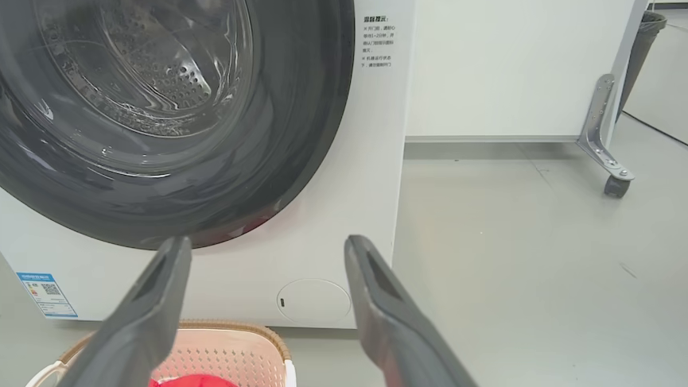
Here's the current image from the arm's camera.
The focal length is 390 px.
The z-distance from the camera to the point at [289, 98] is 0.42 m.
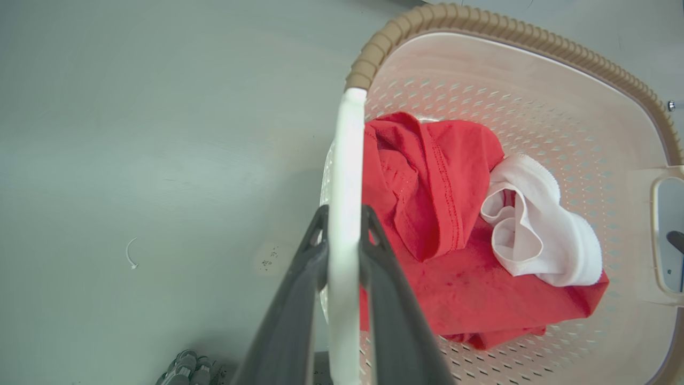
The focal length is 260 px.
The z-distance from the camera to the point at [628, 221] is 0.22 m.
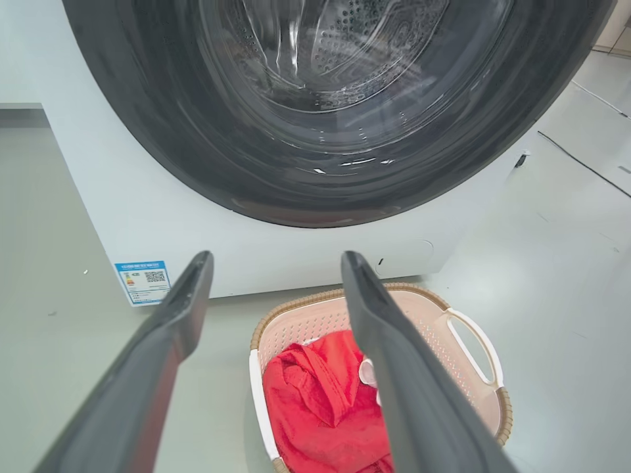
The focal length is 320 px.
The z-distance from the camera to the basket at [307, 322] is 0.46 m.
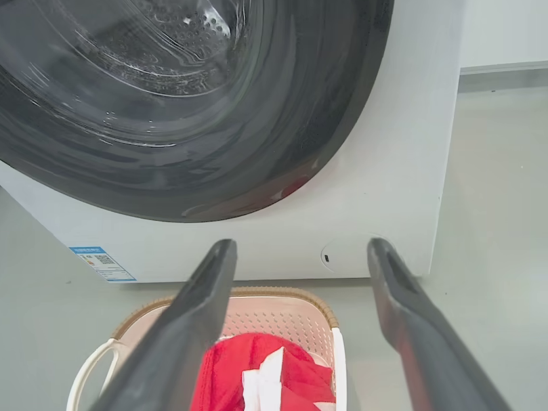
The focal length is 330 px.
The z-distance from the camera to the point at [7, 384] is 0.59 m.
